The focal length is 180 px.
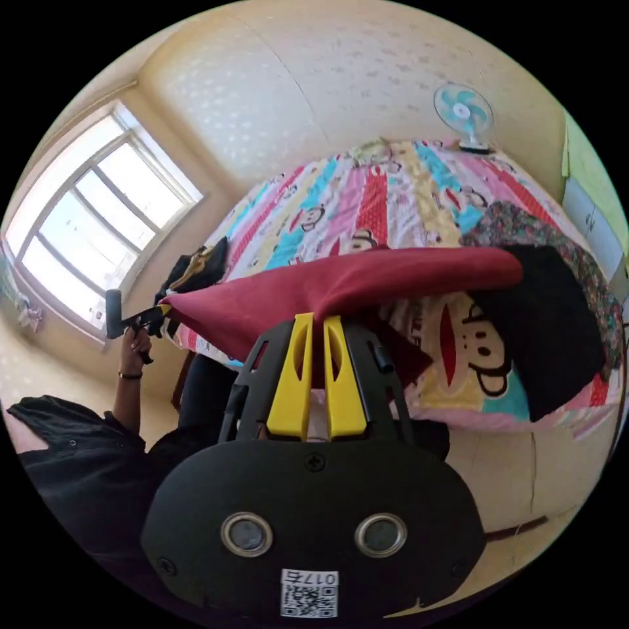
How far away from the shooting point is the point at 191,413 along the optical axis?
498 mm

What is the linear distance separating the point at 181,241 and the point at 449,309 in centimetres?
232.0

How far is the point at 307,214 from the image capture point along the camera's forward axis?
82.8 centimetres

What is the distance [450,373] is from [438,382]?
31 mm

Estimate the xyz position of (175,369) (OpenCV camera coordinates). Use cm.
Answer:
(-157.8, 56.1, 168.3)

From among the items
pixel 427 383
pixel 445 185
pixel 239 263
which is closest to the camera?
pixel 427 383

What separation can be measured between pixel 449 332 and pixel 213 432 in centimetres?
70.7

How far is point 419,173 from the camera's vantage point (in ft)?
2.125

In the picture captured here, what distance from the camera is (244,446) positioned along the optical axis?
4.7cm

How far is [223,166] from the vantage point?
1554mm

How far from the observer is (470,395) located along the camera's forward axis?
24.7 cm

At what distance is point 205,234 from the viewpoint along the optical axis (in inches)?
70.63

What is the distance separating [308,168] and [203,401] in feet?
6.081

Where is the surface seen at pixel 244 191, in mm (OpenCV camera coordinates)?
(-893, -1623, 1889)

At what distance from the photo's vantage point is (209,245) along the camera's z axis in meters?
1.293

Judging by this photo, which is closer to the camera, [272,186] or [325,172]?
[325,172]

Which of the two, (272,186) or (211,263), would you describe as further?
(272,186)

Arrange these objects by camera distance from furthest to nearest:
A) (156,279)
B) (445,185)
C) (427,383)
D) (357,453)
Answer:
1. (156,279)
2. (445,185)
3. (427,383)
4. (357,453)

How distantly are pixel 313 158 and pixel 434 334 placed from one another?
187.5 cm

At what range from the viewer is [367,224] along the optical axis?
59.5cm

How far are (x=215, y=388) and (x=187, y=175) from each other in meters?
2.403

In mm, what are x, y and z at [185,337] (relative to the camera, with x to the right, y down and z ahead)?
(-647, 87, 777)

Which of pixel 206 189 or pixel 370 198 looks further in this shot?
pixel 206 189
